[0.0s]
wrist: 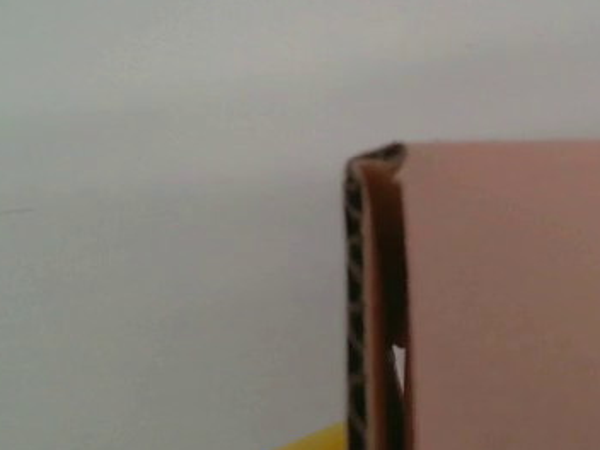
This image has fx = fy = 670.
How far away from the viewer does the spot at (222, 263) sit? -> 24.4 centimeters.
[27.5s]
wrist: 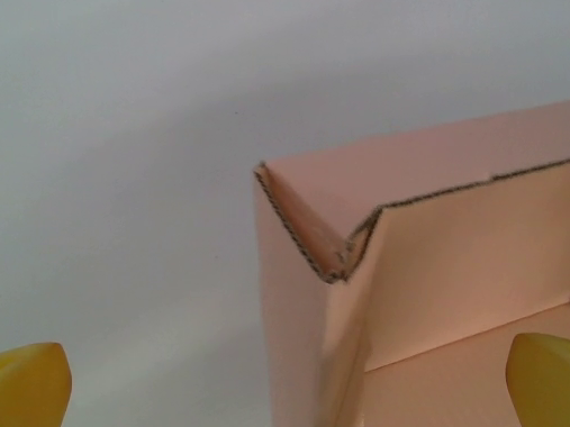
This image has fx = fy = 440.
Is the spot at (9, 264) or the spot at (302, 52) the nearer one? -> The spot at (9, 264).
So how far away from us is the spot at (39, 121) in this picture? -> 31.5 centimeters.
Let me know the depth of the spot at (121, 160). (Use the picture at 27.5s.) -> 30.5 centimeters.
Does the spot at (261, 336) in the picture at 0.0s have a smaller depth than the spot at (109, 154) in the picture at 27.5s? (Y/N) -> Y.
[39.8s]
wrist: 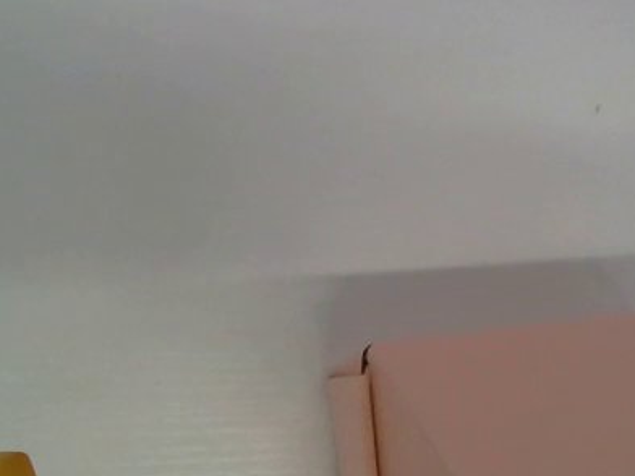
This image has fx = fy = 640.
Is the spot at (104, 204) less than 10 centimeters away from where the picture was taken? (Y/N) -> N.
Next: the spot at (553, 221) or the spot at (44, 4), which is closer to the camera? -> The spot at (44, 4).
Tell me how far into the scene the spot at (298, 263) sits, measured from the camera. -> 24.3 centimeters.
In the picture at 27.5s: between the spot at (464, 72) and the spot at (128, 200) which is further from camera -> The spot at (464, 72).
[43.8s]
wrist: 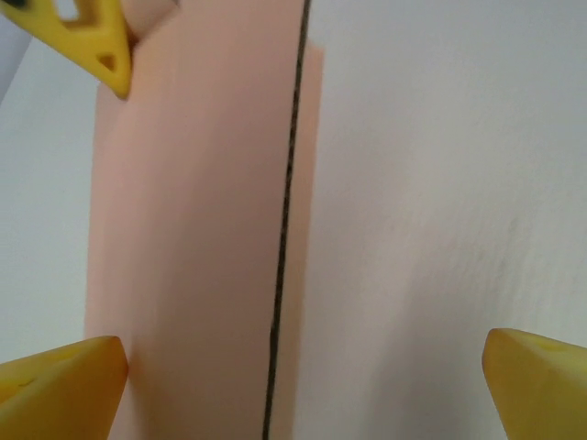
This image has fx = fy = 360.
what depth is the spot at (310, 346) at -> 18.3 centimeters.
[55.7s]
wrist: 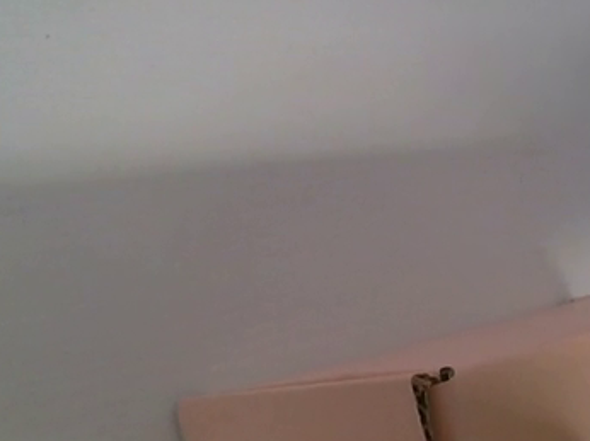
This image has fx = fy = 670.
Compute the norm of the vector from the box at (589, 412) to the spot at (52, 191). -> 13.3 centimeters.
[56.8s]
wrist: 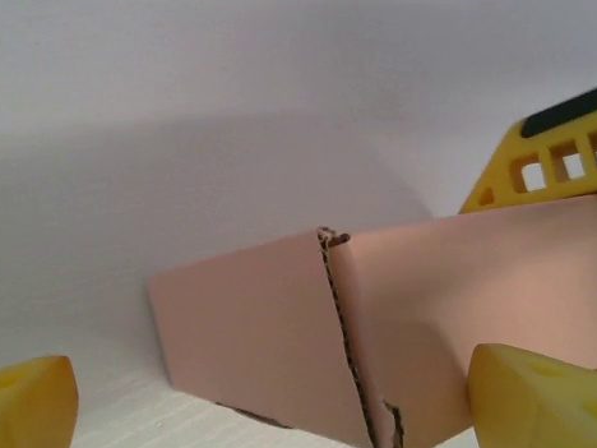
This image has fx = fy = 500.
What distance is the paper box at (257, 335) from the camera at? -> 11.5 centimeters.
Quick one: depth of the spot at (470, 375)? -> 9.8 centimeters.
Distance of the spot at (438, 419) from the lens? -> 9.6 centimeters.
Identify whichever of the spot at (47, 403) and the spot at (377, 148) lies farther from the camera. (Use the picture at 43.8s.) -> The spot at (377, 148).
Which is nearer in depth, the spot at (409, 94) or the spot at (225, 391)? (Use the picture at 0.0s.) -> The spot at (225, 391).
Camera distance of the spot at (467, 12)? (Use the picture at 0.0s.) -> 31.6 centimeters.
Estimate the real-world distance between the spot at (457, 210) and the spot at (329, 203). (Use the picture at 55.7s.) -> 5.1 centimeters.
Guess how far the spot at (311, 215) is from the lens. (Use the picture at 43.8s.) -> 20.3 centimeters.
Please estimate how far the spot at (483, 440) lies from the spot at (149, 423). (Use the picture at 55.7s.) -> 10.3 centimeters.
